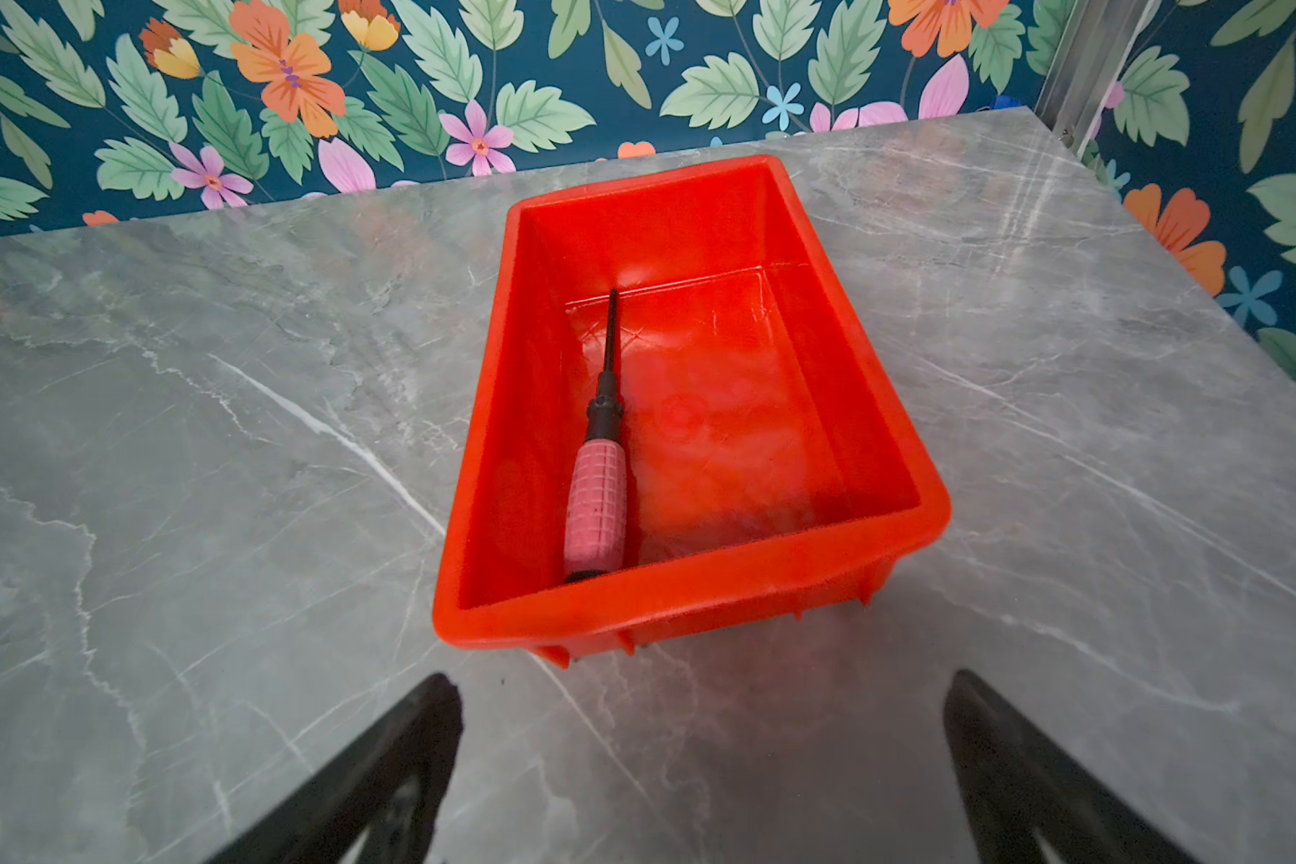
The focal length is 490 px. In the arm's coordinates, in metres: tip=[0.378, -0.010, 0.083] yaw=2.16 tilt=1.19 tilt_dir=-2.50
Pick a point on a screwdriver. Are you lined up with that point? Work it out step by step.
Screwdriver: at (596, 499)
Going straight down, the gripper lands at: (701, 767)
Error right in the image ≈ -0.034 m
Error up in the image ≈ 0.072 m
Image right, in the arm's axes = (cos(yaw), sin(yaw)) = (cos(2.16), sin(2.16)) = (-0.556, 0.831)
Image up, in the arm's axes = (-sin(yaw), cos(yaw)) = (-0.831, -0.556)
Move = error right × image right + error up × image up = -0.034 × (-0.556, 0.831) + 0.072 × (-0.831, -0.556) = (-0.041, -0.068) m
Target = tip + move = (0.378, -0.010) + (-0.041, -0.068) = (0.337, -0.078) m
Length of the move = √((-0.041)² + (-0.068)²) = 0.079 m
Lined up (within 0.02 m)? 0.079 ≥ 0.02, so no
